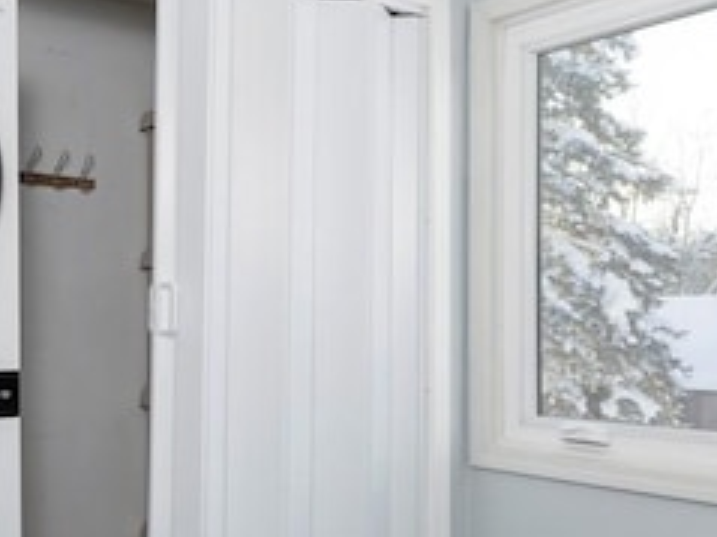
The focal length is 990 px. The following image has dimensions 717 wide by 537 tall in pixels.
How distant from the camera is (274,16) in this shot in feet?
7.99

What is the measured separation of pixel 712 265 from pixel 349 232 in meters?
0.87

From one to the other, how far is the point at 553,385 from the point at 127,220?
5.15 feet

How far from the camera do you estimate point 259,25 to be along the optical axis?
7.95 ft

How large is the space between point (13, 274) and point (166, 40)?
638 millimetres

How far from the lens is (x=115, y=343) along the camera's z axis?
3343 millimetres

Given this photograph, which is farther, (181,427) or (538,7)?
(538,7)

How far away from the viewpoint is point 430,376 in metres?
2.72

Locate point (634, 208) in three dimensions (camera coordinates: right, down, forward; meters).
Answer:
(0.69, -0.14, 2.59)

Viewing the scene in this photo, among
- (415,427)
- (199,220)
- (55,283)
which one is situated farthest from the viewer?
(55,283)

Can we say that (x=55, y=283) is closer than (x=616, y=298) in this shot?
No

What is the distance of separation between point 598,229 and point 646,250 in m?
0.16

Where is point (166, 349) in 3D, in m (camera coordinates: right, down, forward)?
(-0.45, 0.19, 2.26)

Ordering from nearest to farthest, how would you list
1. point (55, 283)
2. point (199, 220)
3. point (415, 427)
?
point (199, 220), point (415, 427), point (55, 283)

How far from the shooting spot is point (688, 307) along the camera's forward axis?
2.45 meters

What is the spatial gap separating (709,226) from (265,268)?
1049mm

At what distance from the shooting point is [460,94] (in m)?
2.88

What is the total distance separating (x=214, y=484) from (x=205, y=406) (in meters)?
0.19

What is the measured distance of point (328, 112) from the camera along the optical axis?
255cm

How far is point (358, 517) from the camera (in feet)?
8.28

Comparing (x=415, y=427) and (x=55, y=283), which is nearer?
(x=415, y=427)

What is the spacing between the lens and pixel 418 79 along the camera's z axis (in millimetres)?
2754

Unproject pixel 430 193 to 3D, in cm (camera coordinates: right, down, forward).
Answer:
(19, -20, 276)
